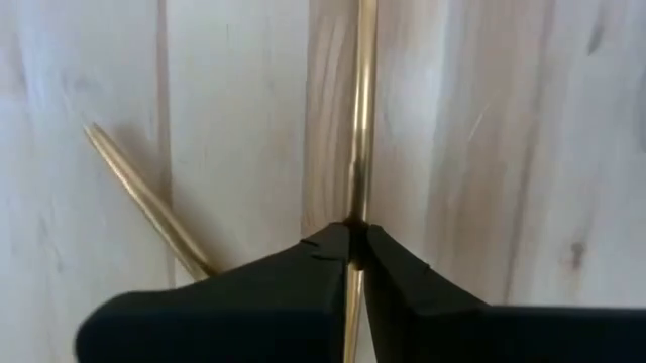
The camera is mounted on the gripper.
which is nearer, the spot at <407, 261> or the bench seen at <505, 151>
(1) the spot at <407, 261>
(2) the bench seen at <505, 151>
(1)
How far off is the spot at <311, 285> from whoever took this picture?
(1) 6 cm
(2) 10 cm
(1)
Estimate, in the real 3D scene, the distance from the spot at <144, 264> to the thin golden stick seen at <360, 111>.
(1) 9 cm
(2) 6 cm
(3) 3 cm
(1)
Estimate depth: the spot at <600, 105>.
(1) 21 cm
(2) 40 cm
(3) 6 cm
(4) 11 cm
(4)
